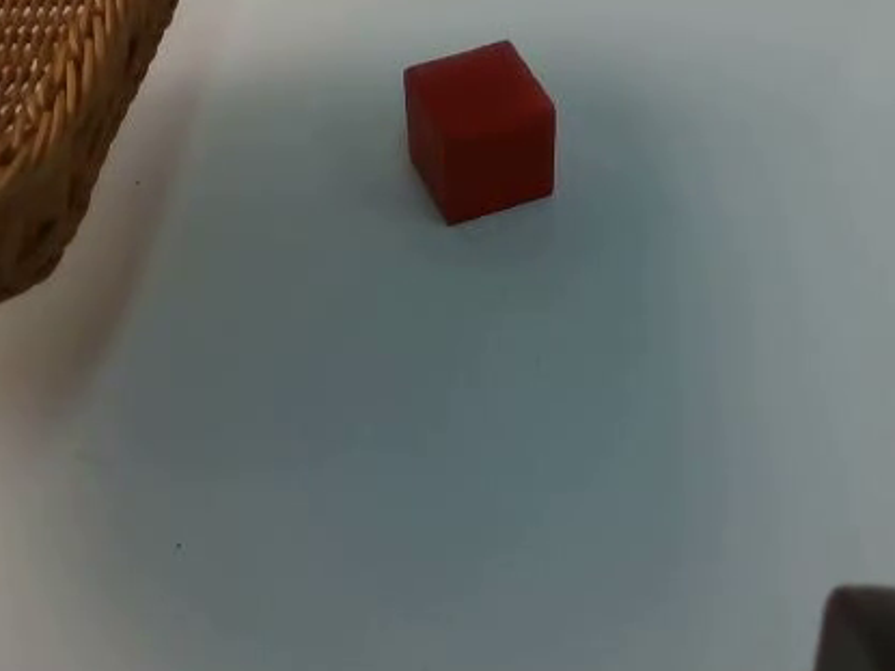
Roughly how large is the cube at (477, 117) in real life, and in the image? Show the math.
True size: about 6.8 cm
Edge pixels: (460, 54), (504, 210)
Size in the image = sqrt((504 - 460)^2 + (210 - 54)^2) = 162 px
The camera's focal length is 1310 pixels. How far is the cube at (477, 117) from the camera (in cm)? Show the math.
Depth = focal length * true size / size in the image = 1310 * 6.8 / 162 = 55.0 cm
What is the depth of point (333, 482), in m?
0.47
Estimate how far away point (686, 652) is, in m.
0.42
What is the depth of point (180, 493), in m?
0.47
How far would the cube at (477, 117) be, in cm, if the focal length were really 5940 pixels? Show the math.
Depth = focal length * true size / size in the image = 5940 * 6.8 / 162 = 249.3 cm
